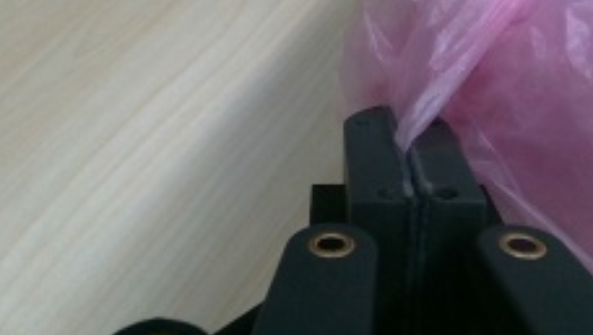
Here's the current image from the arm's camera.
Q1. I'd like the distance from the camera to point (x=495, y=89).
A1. Close to 6.0 in.

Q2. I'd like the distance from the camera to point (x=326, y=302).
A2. Close to 2.5 in.

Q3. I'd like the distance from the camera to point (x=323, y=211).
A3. Close to 3.7 in.

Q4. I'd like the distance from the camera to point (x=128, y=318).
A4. Close to 10.0 in.

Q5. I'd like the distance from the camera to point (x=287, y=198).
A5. Close to 11.2 in.

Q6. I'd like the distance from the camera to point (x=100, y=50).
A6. Close to 12.6 in.

